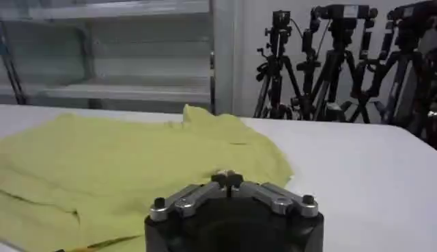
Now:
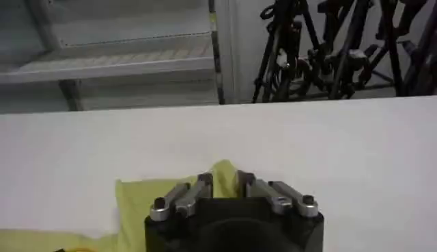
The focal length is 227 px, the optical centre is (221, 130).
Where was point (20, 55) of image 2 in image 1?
[66, 78]
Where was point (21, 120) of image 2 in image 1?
[66, 111]
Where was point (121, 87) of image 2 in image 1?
hidden
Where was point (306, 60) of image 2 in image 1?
[289, 106]
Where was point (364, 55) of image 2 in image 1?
[340, 109]
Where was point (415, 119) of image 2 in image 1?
[312, 132]
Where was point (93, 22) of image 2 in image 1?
[126, 60]
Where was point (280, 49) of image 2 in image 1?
[267, 94]
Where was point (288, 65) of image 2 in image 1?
[271, 107]
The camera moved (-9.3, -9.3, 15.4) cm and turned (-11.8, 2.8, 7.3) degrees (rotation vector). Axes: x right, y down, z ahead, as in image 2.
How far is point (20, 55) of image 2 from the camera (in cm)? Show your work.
Same point in image 1: (66, 78)
Lens distortion: small
With the camera's turn undone = (66, 78) rotated by (11.8, -2.8, -7.3) degrees = (29, 46)
Parallax in x = 29 − 20 = 9 px, too small to triangulate
Depth ≈ 101.1 cm
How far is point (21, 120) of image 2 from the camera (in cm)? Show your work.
Same point in image 1: (66, 111)
Lens distortion: small
With the camera's turn undone = (66, 111) rotated by (11.8, -2.8, -7.3) degrees = (40, 83)
Parallax in y = 83 − 120 = -37 px
Pixels from centre = 83 − 130 = -47 px
Depth = (focal length × move down − pixels from centre × move ahead) / parallax = (227 × (-9.3) − (-47) × 15.4) / (-37) = (-2111.1 − (-723.8)) / (-37) = -1387.3 / (-37) = 37.5 cm
